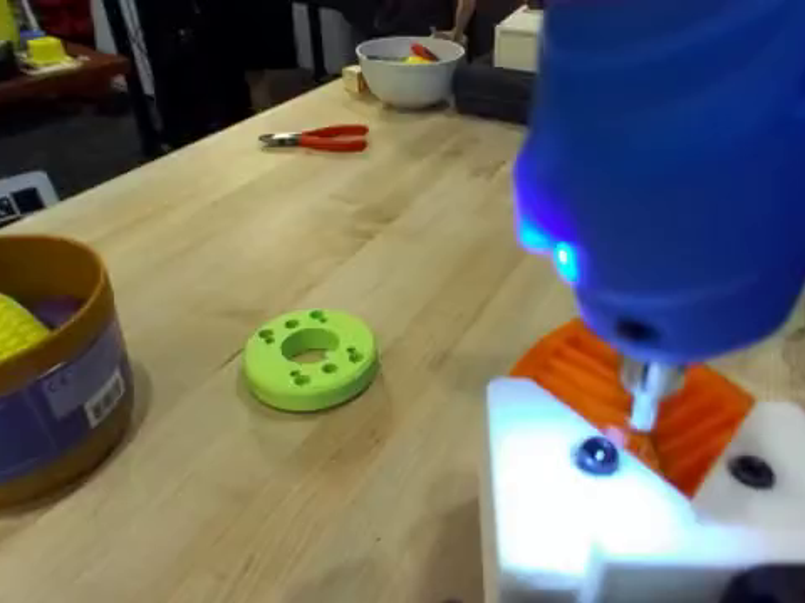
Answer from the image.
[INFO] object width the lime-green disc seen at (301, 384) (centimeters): 8.6
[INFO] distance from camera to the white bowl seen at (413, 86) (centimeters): 82.8
